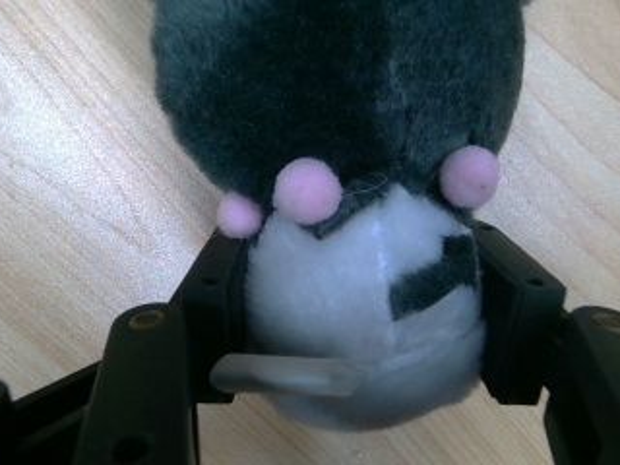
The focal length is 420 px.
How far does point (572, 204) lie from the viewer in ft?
0.390

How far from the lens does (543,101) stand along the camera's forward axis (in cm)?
11.4

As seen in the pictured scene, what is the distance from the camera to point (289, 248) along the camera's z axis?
7.8 centimetres

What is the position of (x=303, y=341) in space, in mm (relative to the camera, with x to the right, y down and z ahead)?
(-1, 20, 76)

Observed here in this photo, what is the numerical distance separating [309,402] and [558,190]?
92mm

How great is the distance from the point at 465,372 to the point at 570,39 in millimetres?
95

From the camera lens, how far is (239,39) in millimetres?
65

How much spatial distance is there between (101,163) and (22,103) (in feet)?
0.077

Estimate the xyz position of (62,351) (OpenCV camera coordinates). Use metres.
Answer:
(-0.068, 0.033, 0.116)

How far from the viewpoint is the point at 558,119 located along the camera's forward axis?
115mm

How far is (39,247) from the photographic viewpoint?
11.2 centimetres

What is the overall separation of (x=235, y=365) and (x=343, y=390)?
1.9 cm

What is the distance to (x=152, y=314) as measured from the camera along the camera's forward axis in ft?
0.232

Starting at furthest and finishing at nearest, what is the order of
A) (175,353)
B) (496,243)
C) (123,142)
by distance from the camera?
(123,142), (496,243), (175,353)

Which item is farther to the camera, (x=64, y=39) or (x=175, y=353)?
(x=64, y=39)

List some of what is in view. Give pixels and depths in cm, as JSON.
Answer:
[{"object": "table", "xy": [26, 146], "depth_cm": 10.8}]

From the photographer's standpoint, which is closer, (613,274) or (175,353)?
(175,353)

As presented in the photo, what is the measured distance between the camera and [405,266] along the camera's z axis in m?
0.072
